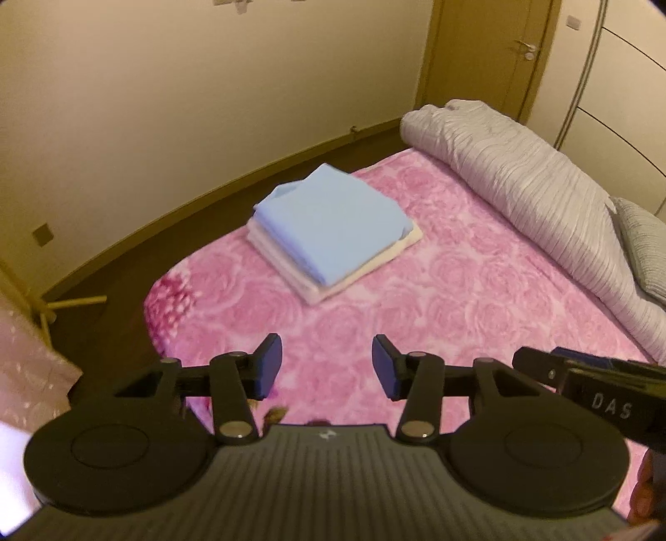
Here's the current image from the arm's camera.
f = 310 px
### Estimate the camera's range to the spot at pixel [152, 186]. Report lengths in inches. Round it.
Seen from the camera, the spot at pixel [152, 186] lies at a depth of 47 in.

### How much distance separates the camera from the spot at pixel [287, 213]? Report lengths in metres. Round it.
From the lens, the spot at pixel [287, 213] is about 0.58 m away.

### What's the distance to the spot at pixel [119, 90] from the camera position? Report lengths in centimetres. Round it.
The range from the camera to the spot at pixel [119, 90] is 81 cm.

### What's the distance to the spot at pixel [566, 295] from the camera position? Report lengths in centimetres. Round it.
The distance from the camera to the spot at pixel [566, 295] is 60 cm.

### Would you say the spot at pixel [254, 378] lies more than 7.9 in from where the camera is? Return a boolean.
False

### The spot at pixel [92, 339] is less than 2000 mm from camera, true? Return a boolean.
True

